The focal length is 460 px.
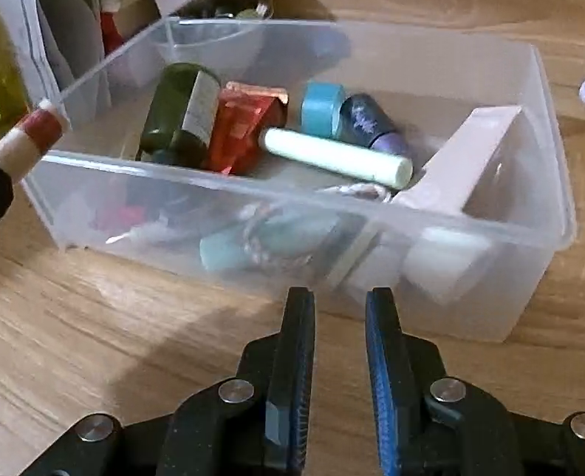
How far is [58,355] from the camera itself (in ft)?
0.671

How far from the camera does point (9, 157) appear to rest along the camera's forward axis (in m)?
0.128

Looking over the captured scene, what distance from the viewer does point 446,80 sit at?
261 millimetres

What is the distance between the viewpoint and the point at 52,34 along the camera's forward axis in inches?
11.51

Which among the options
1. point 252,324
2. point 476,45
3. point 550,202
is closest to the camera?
point 550,202

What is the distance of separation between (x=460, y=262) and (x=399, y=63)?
6.31 inches

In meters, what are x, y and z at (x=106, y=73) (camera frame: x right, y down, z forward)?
(-0.117, -0.099, 0.254)

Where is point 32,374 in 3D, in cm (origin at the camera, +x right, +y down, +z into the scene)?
(-13.2, 7.1, 19.7)

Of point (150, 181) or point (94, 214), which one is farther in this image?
point (94, 214)

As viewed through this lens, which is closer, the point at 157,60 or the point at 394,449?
the point at 394,449

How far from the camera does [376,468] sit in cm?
15.6

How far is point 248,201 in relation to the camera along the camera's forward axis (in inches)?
6.55

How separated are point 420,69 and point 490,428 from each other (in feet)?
0.793

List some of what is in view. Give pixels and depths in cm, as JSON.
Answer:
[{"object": "red packet", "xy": [243, 126], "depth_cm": 27.6}, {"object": "dark green bottle", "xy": [180, 114], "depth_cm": 24.6}, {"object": "pale stick", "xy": [339, 157], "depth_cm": 24.3}]

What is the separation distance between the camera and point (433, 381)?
8.3cm

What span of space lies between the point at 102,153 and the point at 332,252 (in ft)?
0.566

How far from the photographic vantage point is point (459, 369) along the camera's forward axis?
0.180 meters

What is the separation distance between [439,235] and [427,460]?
0.298 ft
